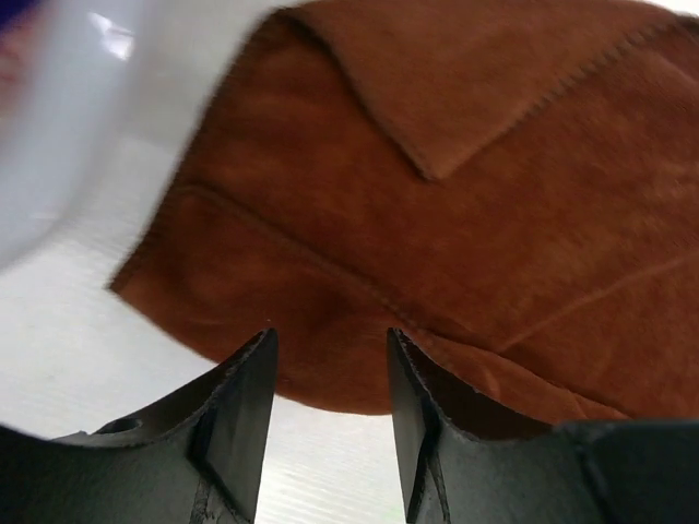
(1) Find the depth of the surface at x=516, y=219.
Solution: Roughly 0.187 m.
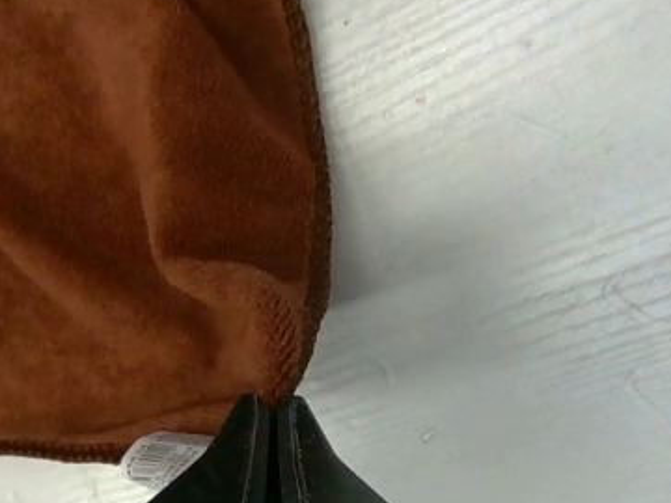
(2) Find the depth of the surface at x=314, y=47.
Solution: Roughly 0.195 m.
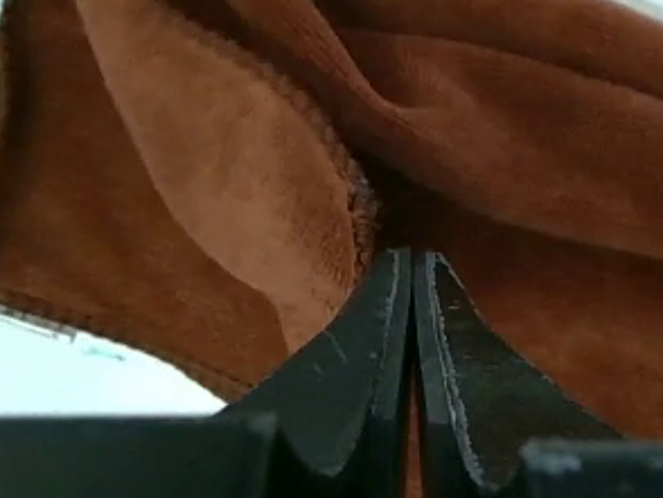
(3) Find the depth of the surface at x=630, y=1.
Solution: Roughly 0.170 m.
